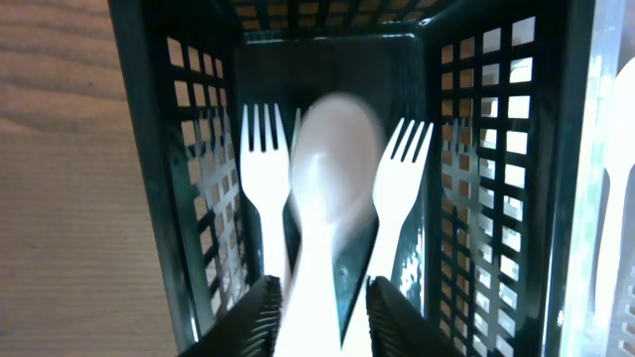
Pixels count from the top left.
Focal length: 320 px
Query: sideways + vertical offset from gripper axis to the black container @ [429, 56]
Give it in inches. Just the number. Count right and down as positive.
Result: (2.2, -2.2)
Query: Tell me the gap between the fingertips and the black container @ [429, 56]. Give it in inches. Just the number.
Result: 5.2
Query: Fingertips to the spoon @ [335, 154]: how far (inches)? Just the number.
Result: 3.5
